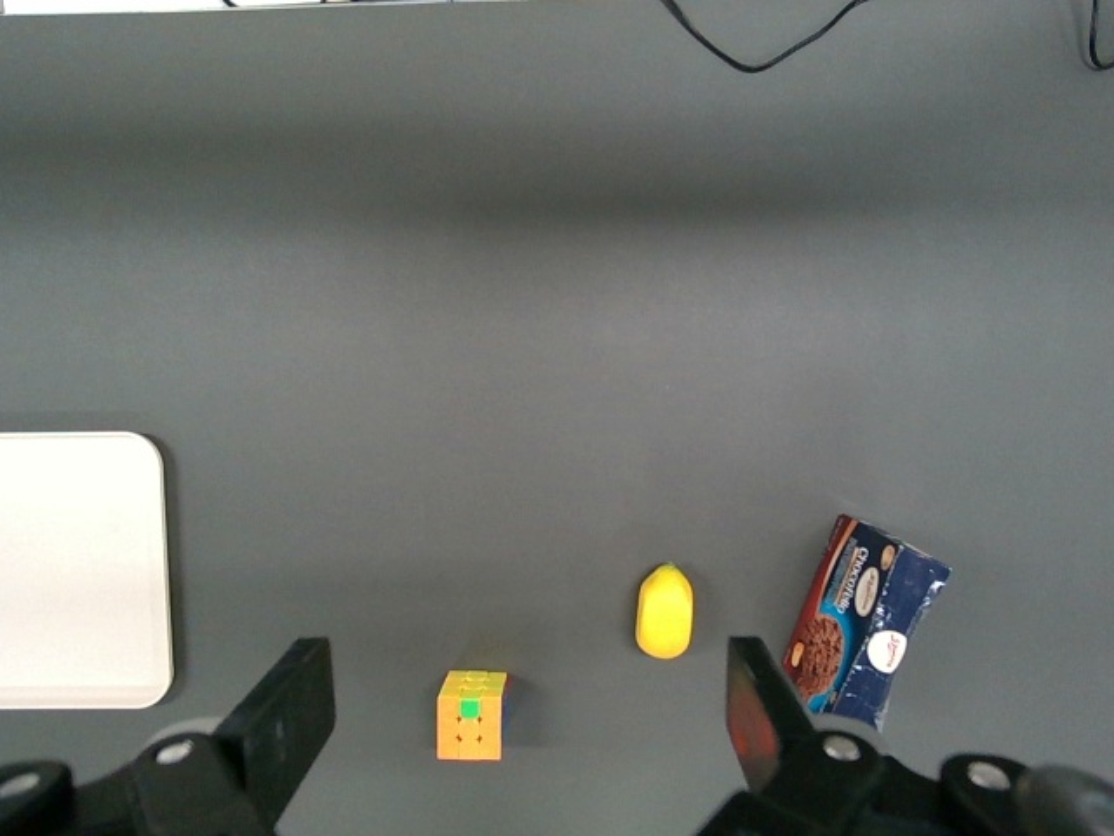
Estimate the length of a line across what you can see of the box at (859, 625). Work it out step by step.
True size ≈ 8.9 cm
Edges: (805, 601), (905, 646)
Apparent size = √((905 − 805)² + (646 − 601)²) = 110 px
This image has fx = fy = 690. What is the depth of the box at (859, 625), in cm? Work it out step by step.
Depth = focal length × true size ÷ apparent size = 690 × 8.9 ÷ 110 = 55.8 cm
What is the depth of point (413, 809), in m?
0.65
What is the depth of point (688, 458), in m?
0.61
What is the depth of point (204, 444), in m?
0.63
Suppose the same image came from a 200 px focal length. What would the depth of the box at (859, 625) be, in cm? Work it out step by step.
Depth = focal length × true size ÷ apparent size = 200 × 8.9 ÷ 110 = 16.2 cm
